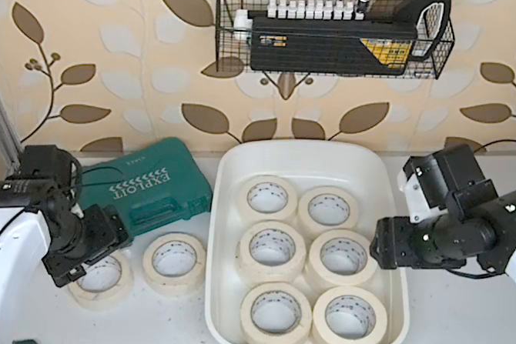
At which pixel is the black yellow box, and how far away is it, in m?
(394, 30), 0.852 m
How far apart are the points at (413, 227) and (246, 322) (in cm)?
31.9
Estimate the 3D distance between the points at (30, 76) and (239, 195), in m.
0.474
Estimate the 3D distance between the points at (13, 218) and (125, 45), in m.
0.578
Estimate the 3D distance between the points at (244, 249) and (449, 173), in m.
0.451
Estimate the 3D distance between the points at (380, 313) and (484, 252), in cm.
35.4
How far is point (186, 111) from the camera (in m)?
1.180
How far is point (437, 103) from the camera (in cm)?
116.8
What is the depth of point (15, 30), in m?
1.036
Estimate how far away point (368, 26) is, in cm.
85.1
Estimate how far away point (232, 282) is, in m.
1.031
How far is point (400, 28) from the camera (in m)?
0.853
